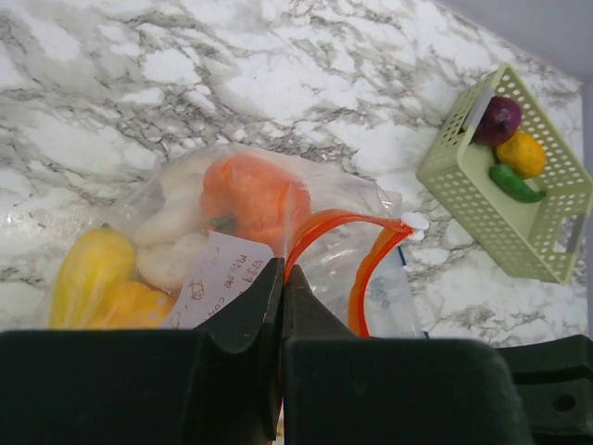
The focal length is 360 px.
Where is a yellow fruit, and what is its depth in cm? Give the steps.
Location: (522, 152)
Edge pixels: (506, 141), (543, 169)
Span in pixels = sqrt((543 - 506)^2 + (169 - 141)^2) = 46 px
Actual span ≈ 7.5 cm
Distance from the camera = focal length * actual span / span in pixels = 360 * 7.5 / 46 = 58.7 cm
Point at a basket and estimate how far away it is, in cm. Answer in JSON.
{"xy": [525, 254], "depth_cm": 53.6}
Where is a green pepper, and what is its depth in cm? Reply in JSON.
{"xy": [503, 175], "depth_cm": 59.1}
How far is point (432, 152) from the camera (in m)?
0.538
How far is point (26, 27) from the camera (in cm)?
32.5
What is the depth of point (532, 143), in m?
0.576
